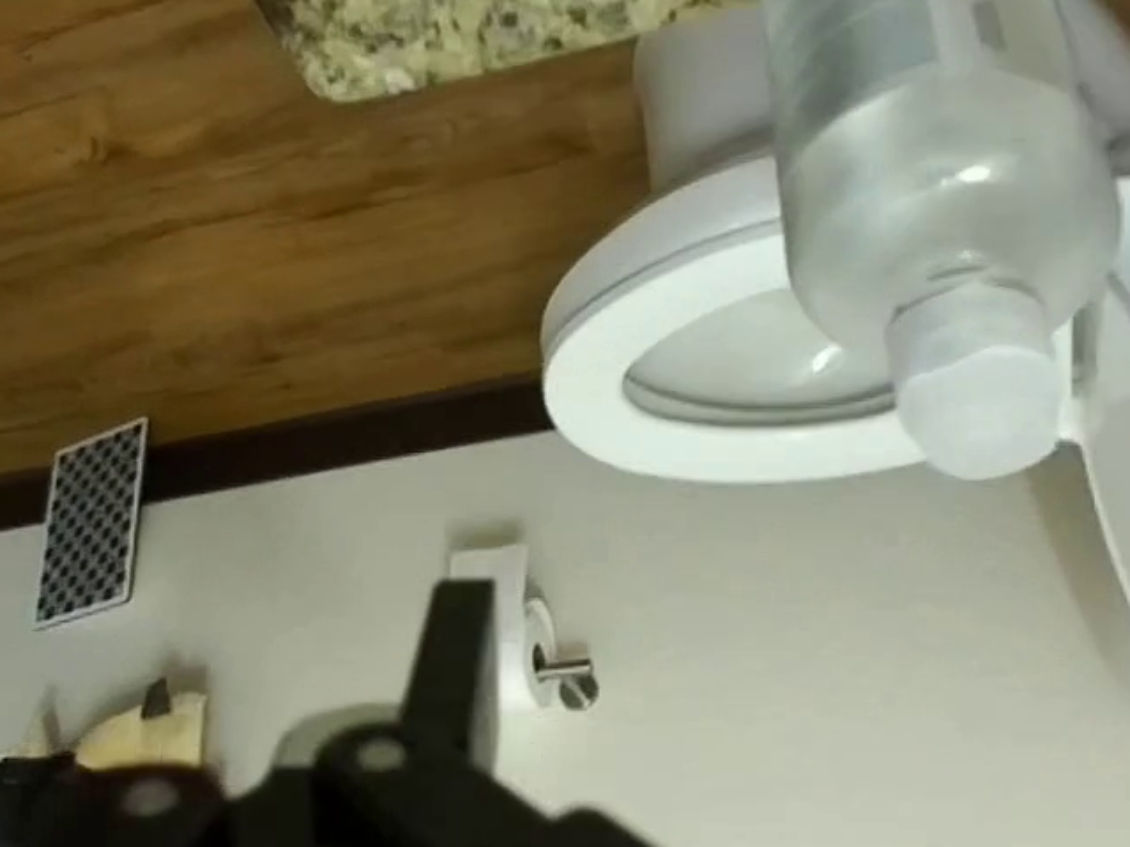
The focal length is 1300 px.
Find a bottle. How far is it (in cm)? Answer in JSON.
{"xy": [948, 195], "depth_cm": 22.0}
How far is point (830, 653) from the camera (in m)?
1.44
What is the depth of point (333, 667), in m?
1.63
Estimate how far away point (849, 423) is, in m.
1.25
